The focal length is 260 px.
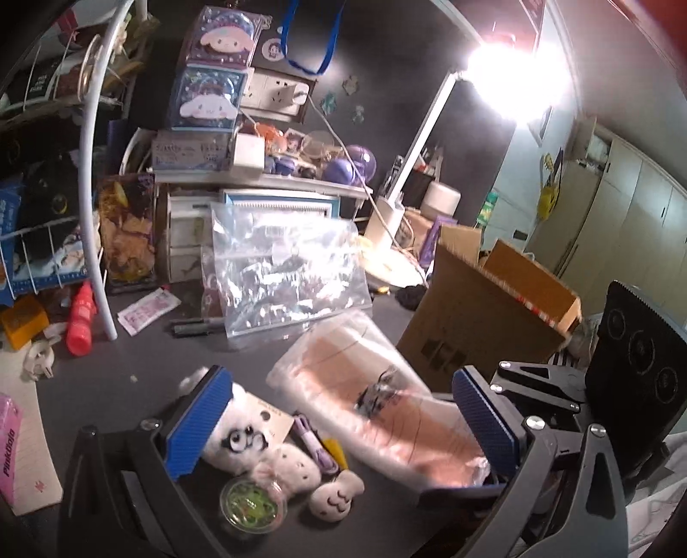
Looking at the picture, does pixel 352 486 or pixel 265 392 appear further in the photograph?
pixel 265 392

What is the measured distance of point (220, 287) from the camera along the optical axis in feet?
0.860

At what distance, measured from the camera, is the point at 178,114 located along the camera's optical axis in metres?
0.210

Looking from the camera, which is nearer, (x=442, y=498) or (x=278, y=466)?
(x=442, y=498)

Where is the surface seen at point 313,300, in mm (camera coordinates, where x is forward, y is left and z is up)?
(341, 38, -14)

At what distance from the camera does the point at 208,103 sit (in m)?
0.224

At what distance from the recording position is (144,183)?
224 millimetres

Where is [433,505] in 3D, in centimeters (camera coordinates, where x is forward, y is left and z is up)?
(7.5, -3.6, -8.7)

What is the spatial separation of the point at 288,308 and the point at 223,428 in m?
0.188

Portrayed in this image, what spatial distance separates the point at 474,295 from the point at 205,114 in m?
0.359

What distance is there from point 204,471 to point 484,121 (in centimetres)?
85.6

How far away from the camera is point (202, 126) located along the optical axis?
0.791ft

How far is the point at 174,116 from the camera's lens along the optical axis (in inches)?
8.27

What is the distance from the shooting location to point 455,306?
25.7 centimetres

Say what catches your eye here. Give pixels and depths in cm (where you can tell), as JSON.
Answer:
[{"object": "white wire rack", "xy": [46, 228]}, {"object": "large clear zip bag", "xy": [283, 274]}, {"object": "lit desk lamp", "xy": [510, 82]}, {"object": "red bottle", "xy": [81, 317]}, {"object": "pink box", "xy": [9, 434]}, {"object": "open cardboard box", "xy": [485, 317], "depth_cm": 22.4}]

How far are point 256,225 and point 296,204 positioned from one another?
79 millimetres

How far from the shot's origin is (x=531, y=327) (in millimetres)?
178

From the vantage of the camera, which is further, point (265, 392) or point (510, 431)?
point (265, 392)
